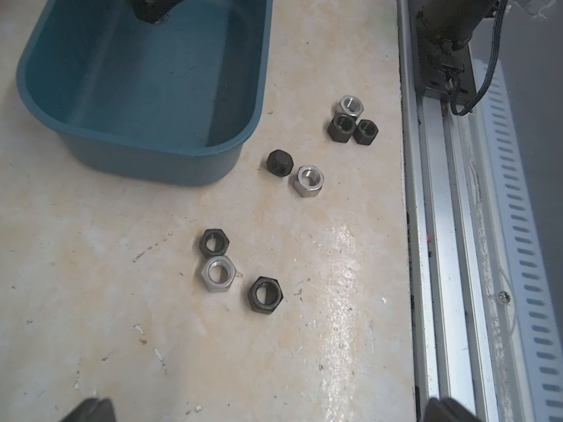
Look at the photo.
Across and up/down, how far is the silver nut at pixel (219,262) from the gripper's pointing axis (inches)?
To line the gripper up with the silver nut at pixel (219,262) in its own frame, it should move 1.2 inches left and 2.2 inches down.
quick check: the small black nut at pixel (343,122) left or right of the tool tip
To reach the small black nut at pixel (343,122), the hand has to go right.
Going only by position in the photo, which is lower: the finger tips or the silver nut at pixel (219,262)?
The finger tips are lower in the photo.
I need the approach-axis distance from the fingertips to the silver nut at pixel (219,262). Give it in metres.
The fingertips would draw even with the silver nut at pixel (219,262) after a forward move of 0.149 metres.
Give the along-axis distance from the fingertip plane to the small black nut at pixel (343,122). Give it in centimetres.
Moving straight along its axis, the tool tip reaches the level of the small black nut at pixel (343,122) after 26.8 centimetres.
